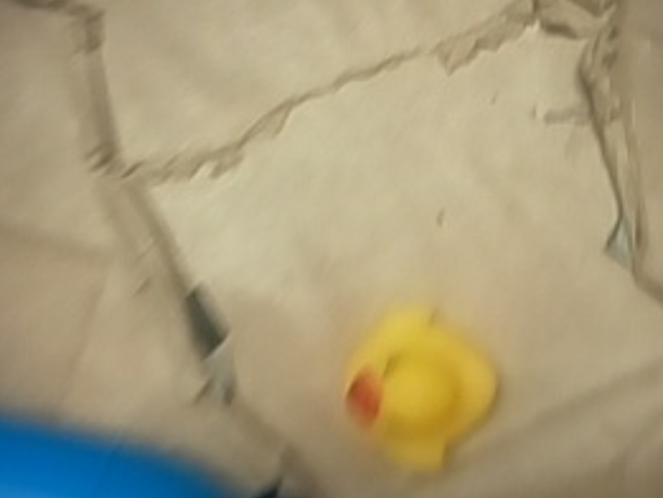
Before the grasp: does the duck fit within a 2 cm grip aperture? Answer in JSON.
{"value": false}
How much distance separates the camera from the duck? I need it in centimetres. Answer in JSON.
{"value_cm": 18.8}
